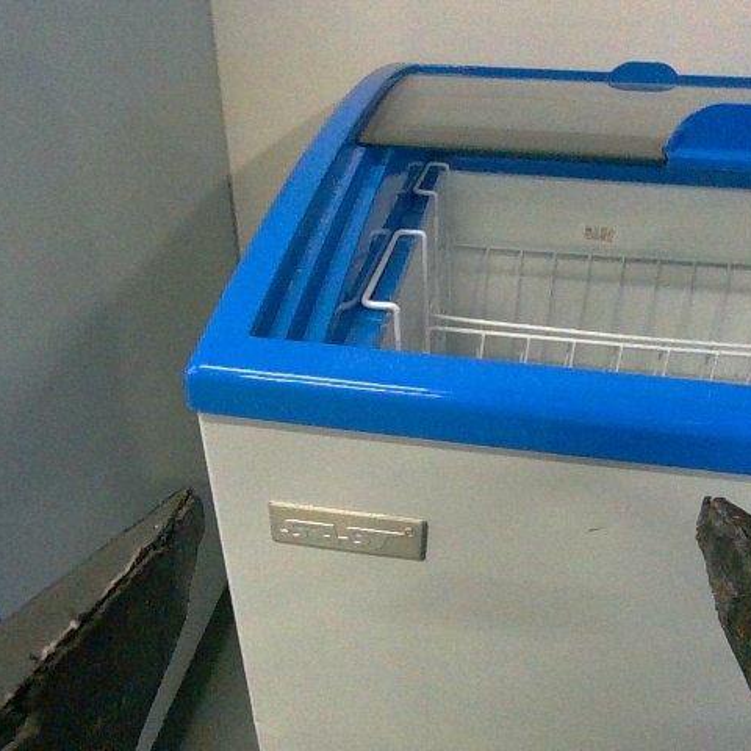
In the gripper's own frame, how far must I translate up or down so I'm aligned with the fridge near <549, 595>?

down by 15.5 centimeters

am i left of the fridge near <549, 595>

yes

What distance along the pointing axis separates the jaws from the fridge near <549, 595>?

12.0 centimeters

